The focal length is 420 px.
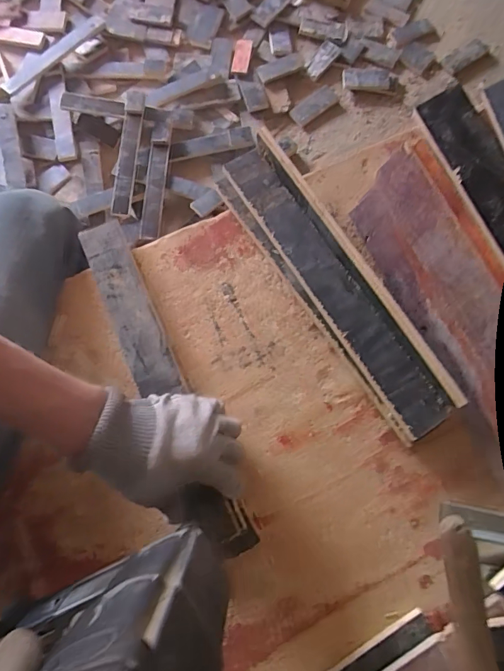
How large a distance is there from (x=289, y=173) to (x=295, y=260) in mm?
99

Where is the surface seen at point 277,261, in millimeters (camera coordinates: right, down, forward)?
(30, -86, 485)

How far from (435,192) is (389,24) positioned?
4.042 feet

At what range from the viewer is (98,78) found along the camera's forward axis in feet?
4.35

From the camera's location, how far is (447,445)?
0.44 m

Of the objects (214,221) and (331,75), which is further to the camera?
(331,75)

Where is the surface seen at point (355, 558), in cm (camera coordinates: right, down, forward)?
(10.3, 22.3, 41.7)

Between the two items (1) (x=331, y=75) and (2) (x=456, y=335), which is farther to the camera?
(1) (x=331, y=75)

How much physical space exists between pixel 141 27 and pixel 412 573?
1651 mm

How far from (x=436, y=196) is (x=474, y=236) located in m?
0.06

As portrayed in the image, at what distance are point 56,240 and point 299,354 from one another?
32.5 centimetres

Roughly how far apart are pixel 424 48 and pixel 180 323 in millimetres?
1327

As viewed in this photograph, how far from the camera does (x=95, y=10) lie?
1.42m

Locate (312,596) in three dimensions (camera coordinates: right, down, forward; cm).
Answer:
(5.9, 25.8, 41.2)

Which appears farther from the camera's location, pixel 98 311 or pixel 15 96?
pixel 15 96

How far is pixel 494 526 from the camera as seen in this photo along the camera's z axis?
16.10 inches

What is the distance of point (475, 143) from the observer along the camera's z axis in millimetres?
410

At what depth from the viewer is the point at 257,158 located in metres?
0.51

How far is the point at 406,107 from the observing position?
1.27 metres

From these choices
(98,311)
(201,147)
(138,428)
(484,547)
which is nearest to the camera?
(138,428)

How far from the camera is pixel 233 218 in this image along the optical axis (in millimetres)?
520

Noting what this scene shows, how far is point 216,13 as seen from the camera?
4.544ft

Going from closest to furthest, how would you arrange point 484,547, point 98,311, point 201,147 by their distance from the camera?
point 484,547, point 98,311, point 201,147
